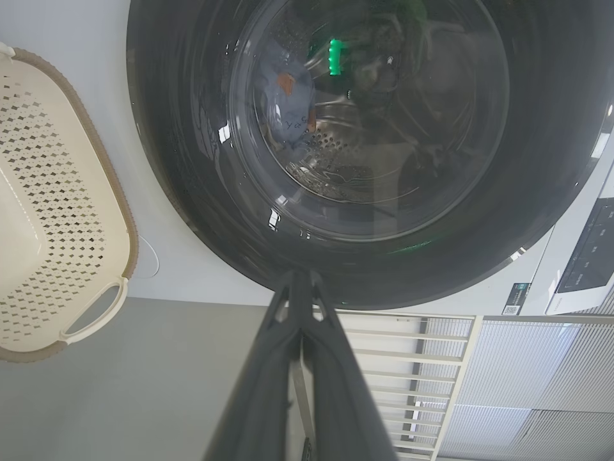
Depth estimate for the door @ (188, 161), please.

340 millimeters

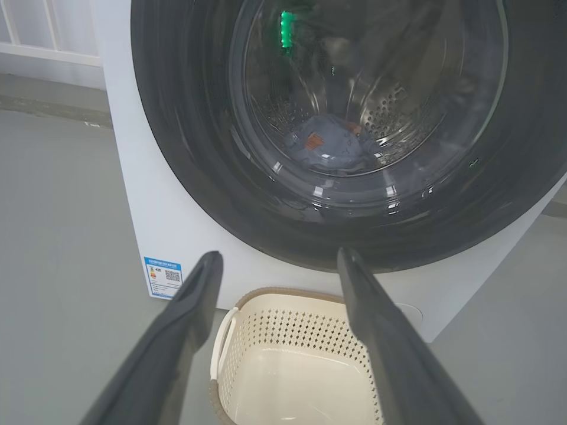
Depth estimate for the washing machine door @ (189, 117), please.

322 millimeters

